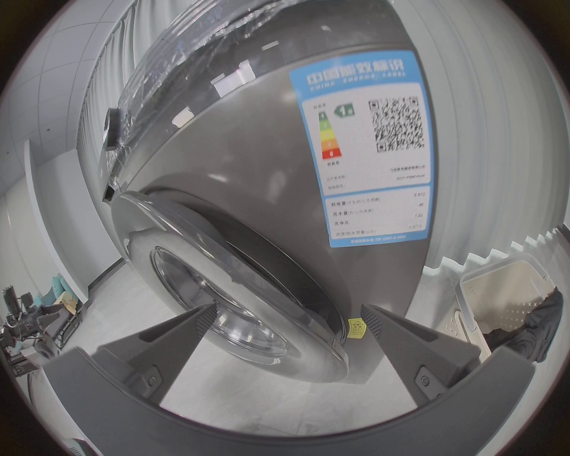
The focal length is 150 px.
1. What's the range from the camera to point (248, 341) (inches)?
That's 12.4 inches.
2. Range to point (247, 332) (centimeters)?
Estimated at 33.5 centimeters.
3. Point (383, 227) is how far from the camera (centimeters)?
It's roughly 8.6 centimeters from the lens.
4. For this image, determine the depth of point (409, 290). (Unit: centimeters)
I'd say 10.3 centimeters.
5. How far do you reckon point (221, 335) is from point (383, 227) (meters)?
0.431 meters
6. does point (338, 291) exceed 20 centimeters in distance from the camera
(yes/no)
no
